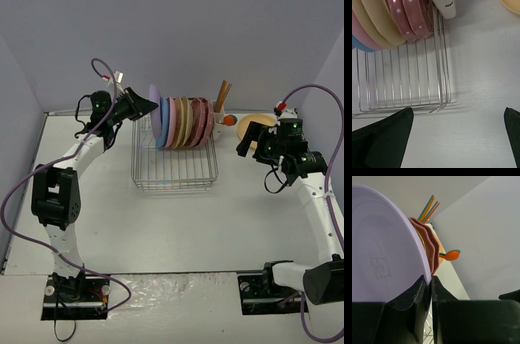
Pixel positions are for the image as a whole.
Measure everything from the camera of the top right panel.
L/R offset to the white utensil cup near 445,6 from the tips?
Left: 0.027 m

The white utensil cup near 445,6 — depth?
0.314 m

